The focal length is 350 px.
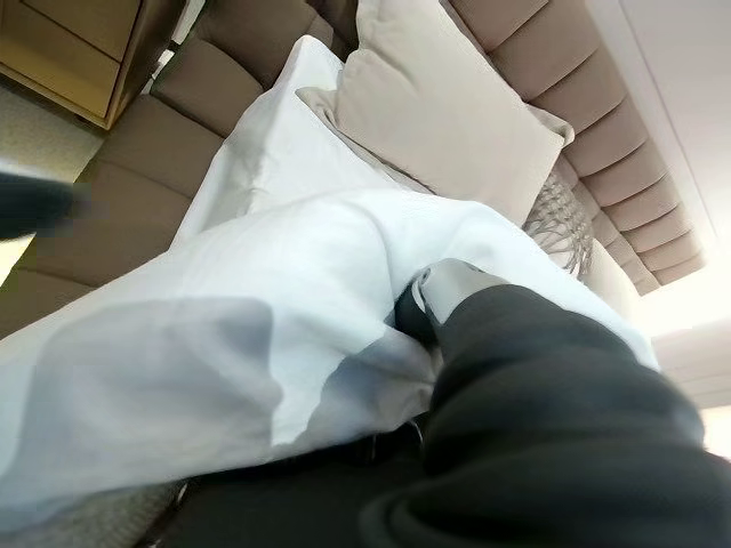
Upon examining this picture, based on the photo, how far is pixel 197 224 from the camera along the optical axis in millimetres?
562

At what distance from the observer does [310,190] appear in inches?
21.76

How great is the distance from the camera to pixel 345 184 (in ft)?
2.047

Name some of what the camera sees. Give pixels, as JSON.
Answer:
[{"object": "duvet", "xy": [284, 308]}]

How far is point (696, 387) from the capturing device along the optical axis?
2316 mm
